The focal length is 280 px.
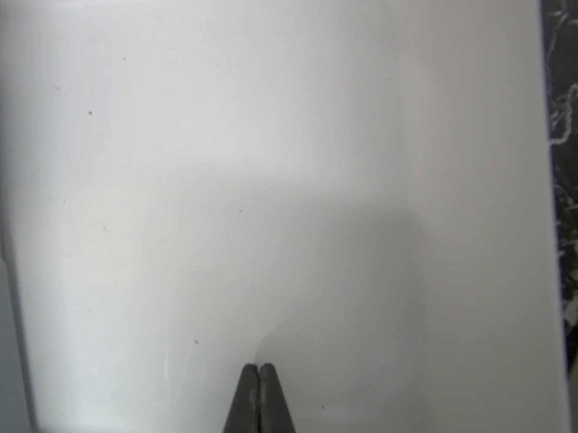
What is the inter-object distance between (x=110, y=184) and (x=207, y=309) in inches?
2.08

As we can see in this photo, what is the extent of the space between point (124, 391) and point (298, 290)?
0.069 metres

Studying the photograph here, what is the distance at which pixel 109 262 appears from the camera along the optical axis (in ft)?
0.306

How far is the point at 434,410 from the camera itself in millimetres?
105

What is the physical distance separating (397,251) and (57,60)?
13.5 centimetres

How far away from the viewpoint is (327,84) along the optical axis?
101mm

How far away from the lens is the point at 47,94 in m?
0.091

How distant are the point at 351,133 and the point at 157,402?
112 mm

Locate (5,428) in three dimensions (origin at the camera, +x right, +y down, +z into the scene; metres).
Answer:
(-0.091, 0.063, 0.082)

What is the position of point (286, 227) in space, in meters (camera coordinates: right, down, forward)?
(-0.001, 0.004, 0.100)

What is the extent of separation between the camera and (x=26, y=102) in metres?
0.091

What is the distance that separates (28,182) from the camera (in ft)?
0.297

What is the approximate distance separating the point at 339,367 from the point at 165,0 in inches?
5.29

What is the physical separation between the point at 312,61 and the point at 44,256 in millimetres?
113

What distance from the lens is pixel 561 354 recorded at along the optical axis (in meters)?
0.110

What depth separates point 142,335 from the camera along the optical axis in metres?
0.095

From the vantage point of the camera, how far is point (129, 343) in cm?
9.5

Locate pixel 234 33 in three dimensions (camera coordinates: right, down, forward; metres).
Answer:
(-0.020, -0.059, 0.097)
